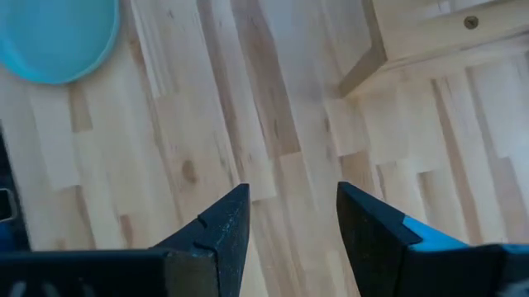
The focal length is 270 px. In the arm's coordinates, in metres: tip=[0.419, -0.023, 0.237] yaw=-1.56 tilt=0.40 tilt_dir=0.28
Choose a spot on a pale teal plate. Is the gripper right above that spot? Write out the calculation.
Pale teal plate: pixel (58, 32)
Spot straight below the gripper: (298, 167)
Error right in the image ~ -0.332 m
Error up in the image ~ 0.187 m
Image right, in the arm's axes = (cos(yaw), sin(yaw)) = (cos(-1.56), sin(-1.56)) = (0.011, -1.000)
Image up, in the arm's axes = (-sin(yaw), cos(yaw)) = (1.000, 0.011)
Move = error right * image right + error up * image up = -0.332 * (0.011, -1.000) + 0.187 * (1.000, 0.011) = (0.183, 0.334) m
New position = tip + move = (0.419, -0.023) + (0.183, 0.334) = (0.602, 0.311) m
Distance to move = sqrt(0.183**2 + 0.334**2) = 0.381 m
Lined up (within 0.02 m)? 0.381 >= 0.02, so no
